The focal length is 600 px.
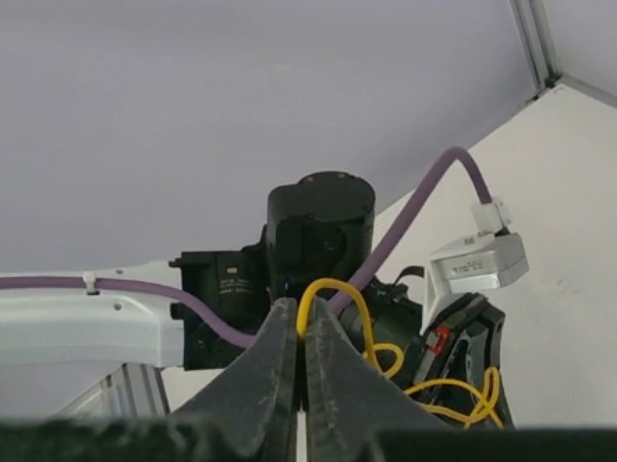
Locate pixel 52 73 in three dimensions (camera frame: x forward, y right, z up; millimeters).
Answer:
(663, -283, 174)

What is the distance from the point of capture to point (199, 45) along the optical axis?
2.310ft

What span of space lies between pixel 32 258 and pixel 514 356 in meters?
0.593

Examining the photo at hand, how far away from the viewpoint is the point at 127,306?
0.387 meters

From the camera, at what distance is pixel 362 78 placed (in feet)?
2.632

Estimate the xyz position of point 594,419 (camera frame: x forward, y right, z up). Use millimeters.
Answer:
(542, 260, -172)

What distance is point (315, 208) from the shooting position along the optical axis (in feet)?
1.294

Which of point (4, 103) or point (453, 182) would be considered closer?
point (4, 103)

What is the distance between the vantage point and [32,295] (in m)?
0.373

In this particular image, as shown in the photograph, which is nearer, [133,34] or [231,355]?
[231,355]

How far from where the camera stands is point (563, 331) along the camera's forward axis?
0.610 m

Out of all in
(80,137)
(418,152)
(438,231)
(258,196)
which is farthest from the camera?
(418,152)

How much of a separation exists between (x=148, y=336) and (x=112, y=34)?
16.25 inches

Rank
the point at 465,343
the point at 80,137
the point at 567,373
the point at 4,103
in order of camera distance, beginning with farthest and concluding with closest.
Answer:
the point at 80,137 → the point at 4,103 → the point at 567,373 → the point at 465,343

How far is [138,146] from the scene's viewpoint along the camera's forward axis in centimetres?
74.0

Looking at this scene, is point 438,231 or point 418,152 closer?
point 438,231

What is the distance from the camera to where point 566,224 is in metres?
0.695

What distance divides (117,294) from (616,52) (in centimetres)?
66.5

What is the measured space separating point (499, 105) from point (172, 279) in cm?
66.3

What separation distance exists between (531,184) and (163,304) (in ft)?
1.758

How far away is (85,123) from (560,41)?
63.8 cm

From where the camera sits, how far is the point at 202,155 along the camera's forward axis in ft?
2.548

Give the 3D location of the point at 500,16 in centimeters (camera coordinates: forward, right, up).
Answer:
(83.1, 26.6, 29.7)
